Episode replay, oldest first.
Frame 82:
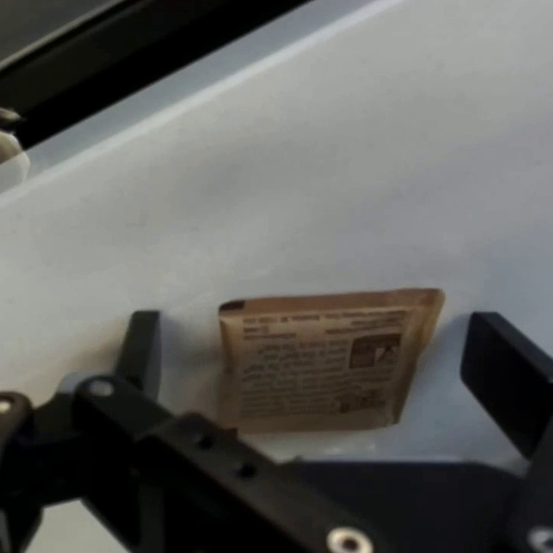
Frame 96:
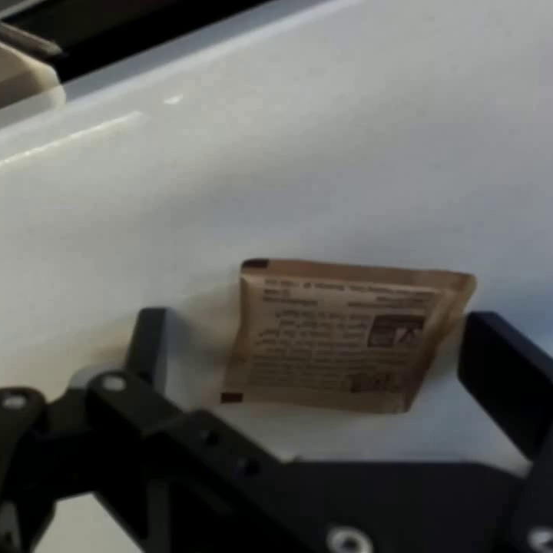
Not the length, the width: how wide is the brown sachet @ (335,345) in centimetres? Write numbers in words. six centimetres
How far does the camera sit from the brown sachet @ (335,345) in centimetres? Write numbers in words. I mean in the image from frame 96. fifteen centimetres
